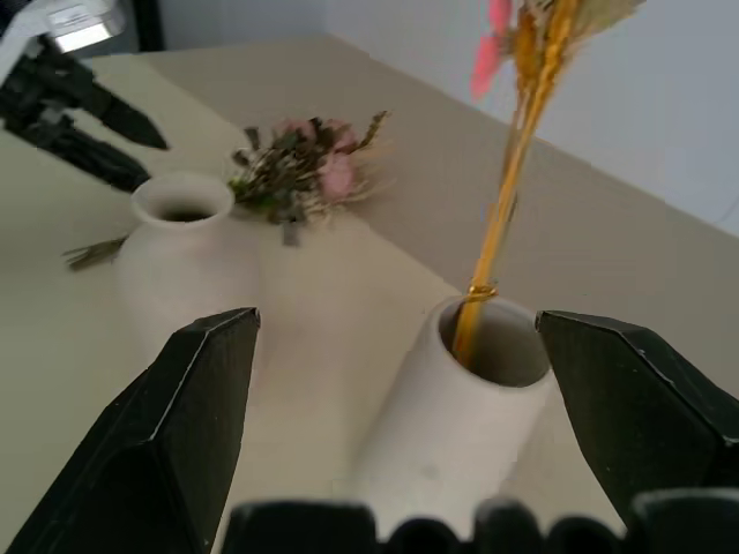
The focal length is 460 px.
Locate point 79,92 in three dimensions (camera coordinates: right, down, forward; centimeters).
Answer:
(-17.7, -11.4, 28.1)

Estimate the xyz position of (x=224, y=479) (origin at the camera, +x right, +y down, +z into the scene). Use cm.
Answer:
(-2.3, 3.4, 7.7)

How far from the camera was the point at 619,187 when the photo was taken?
0.637m

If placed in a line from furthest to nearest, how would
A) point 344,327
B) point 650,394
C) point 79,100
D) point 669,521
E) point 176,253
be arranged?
point 344,327
point 79,100
point 176,253
point 650,394
point 669,521

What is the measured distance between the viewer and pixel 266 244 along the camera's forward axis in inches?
16.70

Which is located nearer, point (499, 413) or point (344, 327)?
point (499, 413)

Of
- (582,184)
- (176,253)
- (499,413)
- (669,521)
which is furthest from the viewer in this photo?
(582,184)

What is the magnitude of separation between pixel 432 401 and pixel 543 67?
0.438 feet

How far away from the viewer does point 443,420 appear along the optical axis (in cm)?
18.7

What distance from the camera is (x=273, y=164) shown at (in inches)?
17.45

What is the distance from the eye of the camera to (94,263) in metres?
0.366

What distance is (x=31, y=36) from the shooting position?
0.262 meters

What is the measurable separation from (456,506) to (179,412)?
0.635 ft

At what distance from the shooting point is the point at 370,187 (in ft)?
1.716

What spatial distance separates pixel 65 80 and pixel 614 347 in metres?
0.325

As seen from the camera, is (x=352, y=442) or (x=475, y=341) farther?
(x=352, y=442)

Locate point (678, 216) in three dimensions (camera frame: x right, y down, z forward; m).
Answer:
(0.422, -0.081, 0.607)

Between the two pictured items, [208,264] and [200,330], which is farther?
[208,264]

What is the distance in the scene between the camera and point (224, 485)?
76mm

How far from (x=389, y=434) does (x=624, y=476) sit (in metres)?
0.154

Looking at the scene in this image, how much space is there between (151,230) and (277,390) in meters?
0.140

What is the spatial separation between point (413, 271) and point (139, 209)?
0.265 meters

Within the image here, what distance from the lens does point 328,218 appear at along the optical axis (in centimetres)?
46.9
